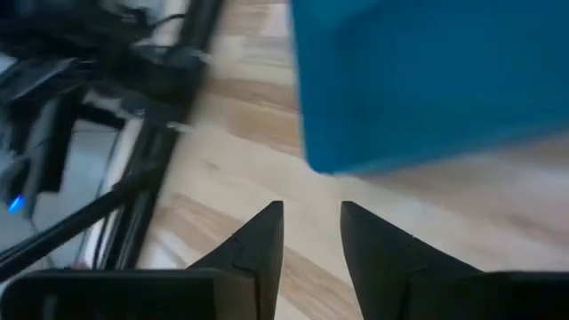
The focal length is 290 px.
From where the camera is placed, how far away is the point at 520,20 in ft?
0.677

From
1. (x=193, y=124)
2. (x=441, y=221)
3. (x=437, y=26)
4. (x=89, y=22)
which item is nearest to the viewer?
(x=441, y=221)

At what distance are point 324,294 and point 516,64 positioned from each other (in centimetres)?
23.2

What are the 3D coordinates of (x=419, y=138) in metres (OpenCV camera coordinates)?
(0.108, -0.020, 0.232)

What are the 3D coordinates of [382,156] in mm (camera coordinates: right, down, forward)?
(83, -5, 247)

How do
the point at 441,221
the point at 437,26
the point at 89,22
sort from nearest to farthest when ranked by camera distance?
the point at 441,221 → the point at 437,26 → the point at 89,22

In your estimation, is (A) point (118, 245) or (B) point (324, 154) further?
(A) point (118, 245)

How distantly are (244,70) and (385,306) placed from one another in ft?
1.146

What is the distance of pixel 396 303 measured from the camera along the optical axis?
0.213ft

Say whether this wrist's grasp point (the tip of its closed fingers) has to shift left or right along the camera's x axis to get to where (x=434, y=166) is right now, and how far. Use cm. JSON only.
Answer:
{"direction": "right", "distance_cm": 10.4}

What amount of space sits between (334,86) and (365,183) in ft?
0.315

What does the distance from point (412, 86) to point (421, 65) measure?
1.9 centimetres

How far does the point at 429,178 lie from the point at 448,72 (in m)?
0.086

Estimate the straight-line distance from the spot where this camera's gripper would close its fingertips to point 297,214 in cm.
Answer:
18.1

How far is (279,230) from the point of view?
86 mm

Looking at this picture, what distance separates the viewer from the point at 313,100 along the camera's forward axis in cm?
23.9

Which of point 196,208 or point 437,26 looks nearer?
point 437,26

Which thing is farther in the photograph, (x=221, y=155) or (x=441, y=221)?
(x=221, y=155)

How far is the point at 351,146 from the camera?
265 millimetres

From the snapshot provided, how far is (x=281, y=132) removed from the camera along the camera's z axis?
31.8cm

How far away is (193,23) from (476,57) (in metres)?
0.378

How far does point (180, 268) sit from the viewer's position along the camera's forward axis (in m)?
0.379

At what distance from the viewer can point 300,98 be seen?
224 mm

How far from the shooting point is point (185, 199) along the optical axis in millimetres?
397

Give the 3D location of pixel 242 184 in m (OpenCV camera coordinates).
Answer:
(-0.050, 0.025, 0.338)

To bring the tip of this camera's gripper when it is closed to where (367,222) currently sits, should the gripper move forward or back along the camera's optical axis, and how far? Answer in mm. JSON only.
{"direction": "back", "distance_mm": 24}

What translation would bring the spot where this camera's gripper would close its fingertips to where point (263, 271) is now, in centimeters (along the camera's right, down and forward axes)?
(-1.5, 0.5, -4.6)
